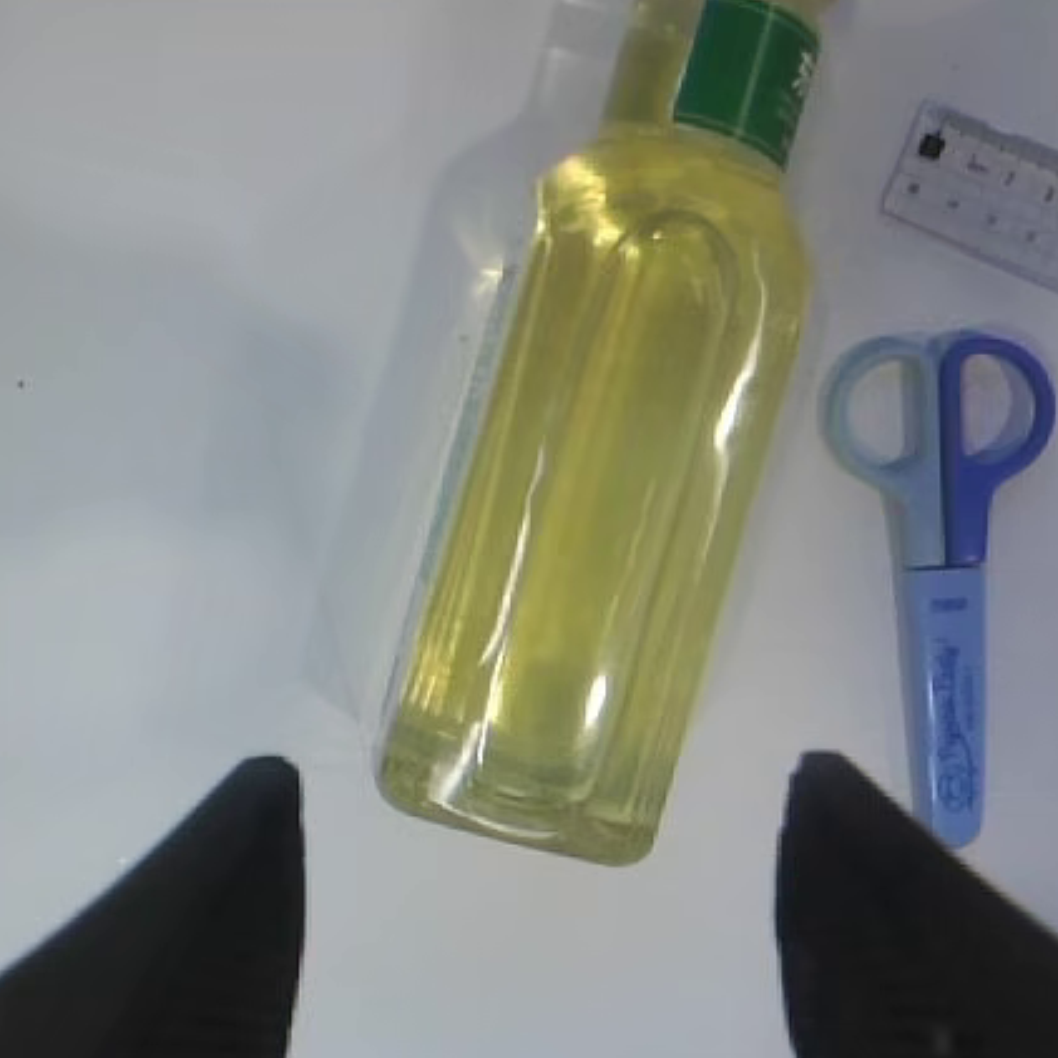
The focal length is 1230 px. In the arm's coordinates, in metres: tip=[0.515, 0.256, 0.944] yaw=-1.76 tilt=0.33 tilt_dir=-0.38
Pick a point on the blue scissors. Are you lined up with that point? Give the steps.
Blue scissors: at (938, 486)
Spot straight below the gripper: (492, 654)
Offset right in the picture ≈ 0.108 m
Offset up in the picture ≈ 0.033 m
Picture right, in the arm's axes = (cos(yaw), sin(yaw)) = (cos(-1.76), sin(-1.76)) = (-0.188, -0.982)
Picture up, in the arm's axes = (-sin(yaw), cos(yaw)) = (0.982, -0.188)
Move = offset right · picture right + offset up · picture up = 0.108 · (-0.188, -0.982) + 0.033 · (0.982, -0.188) = (0.012, -0.112) m
Target = tip + move = (0.515, 0.256) + (0.012, -0.112) = (0.527, 0.144) m
Length of the move = √(0.012² + (-0.112)²) = 0.113 m
Lined up (within 0.02 m)? 0.113 ≥ 0.02, so no
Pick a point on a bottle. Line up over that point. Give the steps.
Bottle: at (549, 679)
Spot straight below the gripper: (492, 654)
Offset right in the picture ≈ 0.010 m
Offset up in the picture ≈ -0.005 m
Picture right, in the arm's axes = (cos(yaw), sin(yaw)) = (cos(-1.76), sin(-1.76)) = (-0.188, -0.982)
Picture up, in the arm's axes = (-sin(yaw), cos(yaw)) = (0.982, -0.188)
Move = offset right · picture right + offset up · picture up = 0.010 · (-0.188, -0.982) + (-0.005) · (0.982, -0.188) = (-0.007, -0.009) m
Target = tip + move = (0.515, 0.256) + (-0.007, -0.009) = (0.508, 0.247) m
Length of the move = √((-0.007)² + (-0.009)²) = 0.011 m
Lined up already (within 0.02 m)? 0.011 < 0.02, so yes
